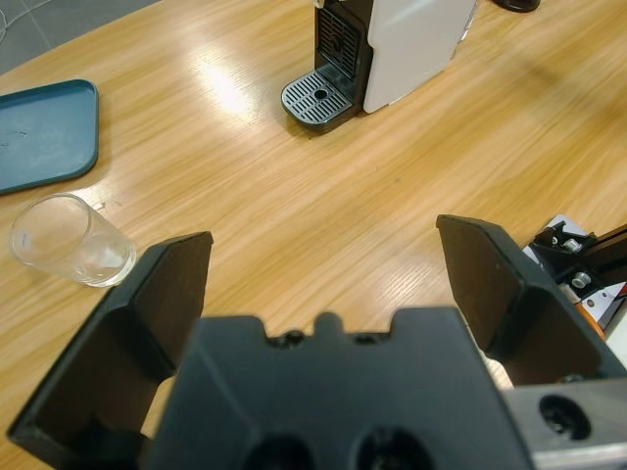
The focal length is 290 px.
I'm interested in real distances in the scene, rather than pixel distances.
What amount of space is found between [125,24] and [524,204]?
26.69 inches

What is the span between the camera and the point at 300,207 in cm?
36.6

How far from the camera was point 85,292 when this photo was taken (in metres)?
0.319

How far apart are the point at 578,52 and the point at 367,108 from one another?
43.6 centimetres

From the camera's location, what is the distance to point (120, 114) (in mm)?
406

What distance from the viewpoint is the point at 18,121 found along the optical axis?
0.391 m

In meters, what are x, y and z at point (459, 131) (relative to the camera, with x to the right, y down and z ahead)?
(0.202, -0.177, 0.421)

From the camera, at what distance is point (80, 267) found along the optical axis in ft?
0.900

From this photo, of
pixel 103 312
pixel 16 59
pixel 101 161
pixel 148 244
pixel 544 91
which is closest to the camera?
pixel 103 312

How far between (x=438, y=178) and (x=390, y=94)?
5.52 inches

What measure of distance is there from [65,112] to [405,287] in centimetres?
51.8

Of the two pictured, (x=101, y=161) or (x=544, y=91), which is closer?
(x=101, y=161)

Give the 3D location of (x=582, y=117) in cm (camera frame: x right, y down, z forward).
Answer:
(40.8, -21.1, 44.1)

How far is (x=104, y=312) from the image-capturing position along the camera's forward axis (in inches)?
2.79

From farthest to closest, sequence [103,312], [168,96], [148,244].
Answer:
[168,96], [148,244], [103,312]

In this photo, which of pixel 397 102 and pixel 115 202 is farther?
pixel 397 102

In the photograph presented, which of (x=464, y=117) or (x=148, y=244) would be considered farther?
(x=464, y=117)

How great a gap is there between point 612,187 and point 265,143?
0.489m

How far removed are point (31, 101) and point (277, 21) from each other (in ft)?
1.297

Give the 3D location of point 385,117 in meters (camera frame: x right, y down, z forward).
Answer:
(0.095, -0.198, 0.423)

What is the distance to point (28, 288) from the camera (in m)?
0.317

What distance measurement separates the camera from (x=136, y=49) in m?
0.452

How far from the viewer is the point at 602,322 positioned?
1.097ft
